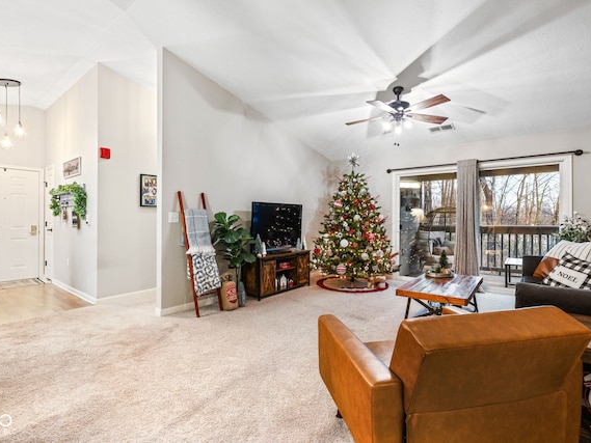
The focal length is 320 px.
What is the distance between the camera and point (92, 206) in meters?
4.43

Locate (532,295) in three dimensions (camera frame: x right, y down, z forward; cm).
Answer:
(195, 61, 263)

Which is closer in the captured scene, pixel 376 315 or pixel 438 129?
pixel 376 315

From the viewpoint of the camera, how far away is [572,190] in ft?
14.5

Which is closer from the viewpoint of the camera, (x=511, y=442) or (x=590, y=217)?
(x=511, y=442)

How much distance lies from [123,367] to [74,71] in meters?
4.17

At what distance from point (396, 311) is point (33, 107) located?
6.88 m

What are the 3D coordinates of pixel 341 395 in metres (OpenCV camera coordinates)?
(0.21, 0.79, 1.46)

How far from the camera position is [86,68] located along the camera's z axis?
448cm

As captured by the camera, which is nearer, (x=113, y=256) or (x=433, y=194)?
(x=113, y=256)

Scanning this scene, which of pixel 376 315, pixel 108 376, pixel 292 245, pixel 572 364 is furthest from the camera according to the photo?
pixel 292 245

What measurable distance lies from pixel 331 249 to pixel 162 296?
2779 mm

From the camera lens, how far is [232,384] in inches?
88.6

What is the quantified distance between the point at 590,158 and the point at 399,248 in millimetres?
3038

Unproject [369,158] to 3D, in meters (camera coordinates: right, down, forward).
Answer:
(1.46, -1.25, 6.33)

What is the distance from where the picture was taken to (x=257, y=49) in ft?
11.7

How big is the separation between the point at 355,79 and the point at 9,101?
18.5ft

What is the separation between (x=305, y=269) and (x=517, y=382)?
14.1ft

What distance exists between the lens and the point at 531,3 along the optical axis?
245 centimetres

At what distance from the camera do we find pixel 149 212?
4.94 m

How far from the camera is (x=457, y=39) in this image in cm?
292

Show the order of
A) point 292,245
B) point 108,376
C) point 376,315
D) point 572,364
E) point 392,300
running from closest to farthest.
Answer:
point 572,364
point 108,376
point 376,315
point 392,300
point 292,245

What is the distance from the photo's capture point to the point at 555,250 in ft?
12.7
